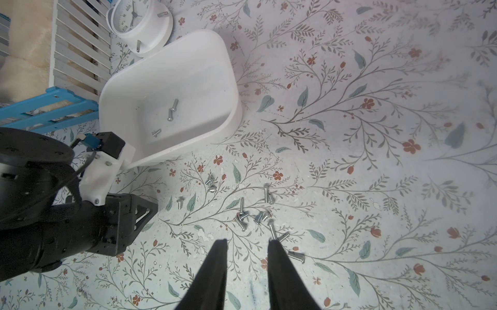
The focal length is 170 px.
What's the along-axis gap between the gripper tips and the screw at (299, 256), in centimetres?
Estimated 9.8 centimetres.

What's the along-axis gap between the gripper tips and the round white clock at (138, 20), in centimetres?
Estimated 34.4 centimetres.

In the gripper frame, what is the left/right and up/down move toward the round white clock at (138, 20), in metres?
Move 0.212 metres to the left and 0.151 metres up.

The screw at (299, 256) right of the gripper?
Yes.

